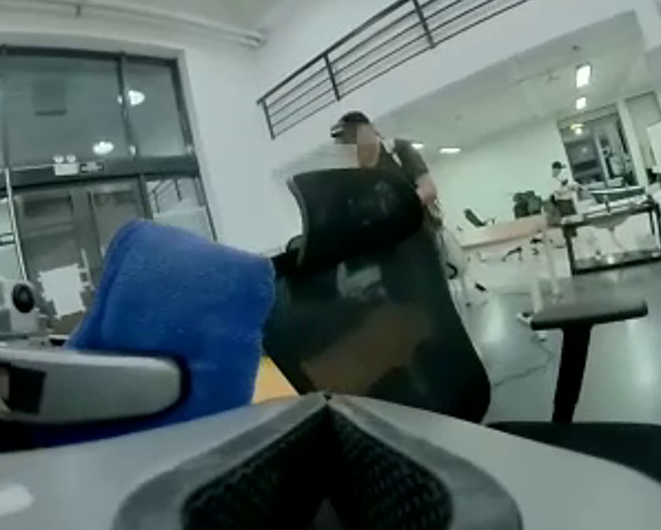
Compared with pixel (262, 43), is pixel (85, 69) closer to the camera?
yep

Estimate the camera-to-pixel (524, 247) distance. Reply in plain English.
The distance from the camera to pixel (524, 247) is 6.7 ft.

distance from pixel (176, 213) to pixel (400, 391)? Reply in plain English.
The segment joining pixel (176, 213) and pixel (400, 391) has a length of 15.4 ft.

